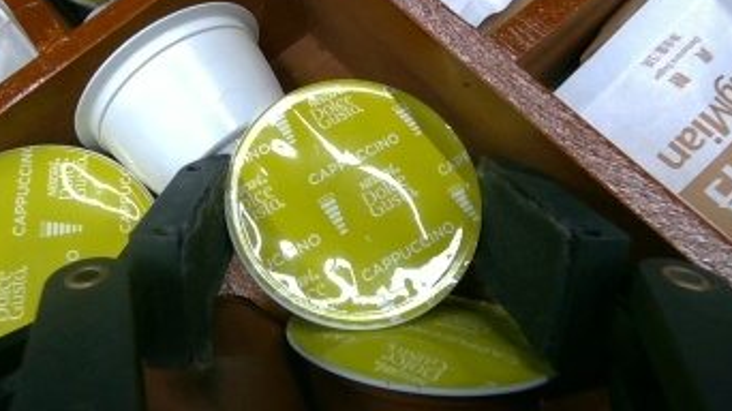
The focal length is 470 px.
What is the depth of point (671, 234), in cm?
7.5
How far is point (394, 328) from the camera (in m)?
0.08
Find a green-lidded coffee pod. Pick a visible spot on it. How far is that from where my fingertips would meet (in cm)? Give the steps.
Where the fingertips would meet: at (348, 182), depth ≈ 11.2 cm
Green-lidded coffee pod: at (354, 198), depth ≈ 8.3 cm
Ahead = object depth - fingertip depth = 8.3 - 11.2 = -2.9 cm
Right of the fingertips ≈ -0.1 cm
Down from the fingertips ≈ 0.1 cm
Distance = √(ahead² + right² + down²) = √((-2.9)² + (-0.1)² + 0.1²) = 2.9 cm
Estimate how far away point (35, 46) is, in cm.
10.4
